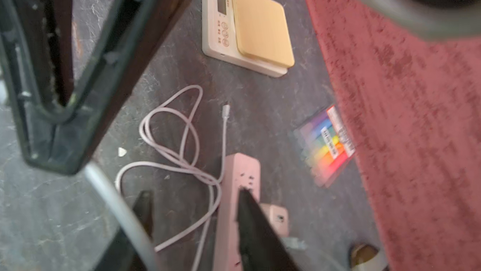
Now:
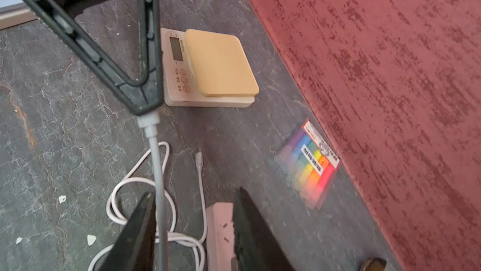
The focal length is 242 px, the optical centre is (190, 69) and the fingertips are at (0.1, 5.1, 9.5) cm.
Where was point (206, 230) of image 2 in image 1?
[224, 174]
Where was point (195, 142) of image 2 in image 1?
[224, 95]
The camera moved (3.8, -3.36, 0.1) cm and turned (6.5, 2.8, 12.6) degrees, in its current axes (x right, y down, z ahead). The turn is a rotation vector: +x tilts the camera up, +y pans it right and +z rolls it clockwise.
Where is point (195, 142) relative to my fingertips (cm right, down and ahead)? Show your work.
Same point in image 1: (224, 95)
Lens distortion: small, but non-square pixels can throw off triangulation
Estimated depth ≈ 36.0 cm
Right of the camera ≈ 0.7 cm
Down from the camera ≈ 10.1 cm
Offset = (right, down, depth) - fingertips = (0.7, 10.1, 36.0) - (0.1, 5.1, 9.5) = (0.6, 5.0, 26.5) cm
Between the fingers? no
